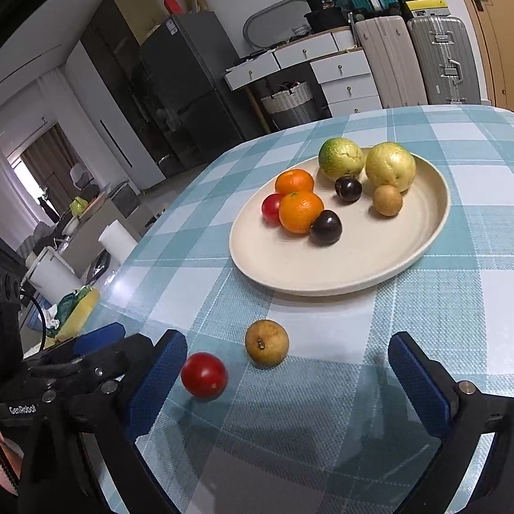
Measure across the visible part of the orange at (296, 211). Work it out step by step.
True size ≈ 4.0 cm
Edges: (286, 228), (310, 191)
Size in the image = √((310 - 286)² + (228 - 191)²) = 44 px
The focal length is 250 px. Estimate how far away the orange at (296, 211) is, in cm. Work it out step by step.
Depth = focal length · true size / size in the image = 250 · 4.0 / 44 = 22.7 cm
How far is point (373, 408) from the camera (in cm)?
11.5
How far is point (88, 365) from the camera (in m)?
0.102
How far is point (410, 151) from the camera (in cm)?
27.2
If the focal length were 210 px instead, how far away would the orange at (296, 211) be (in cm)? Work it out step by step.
Depth = focal length · true size / size in the image = 210 · 4.0 / 44 = 19.1 cm
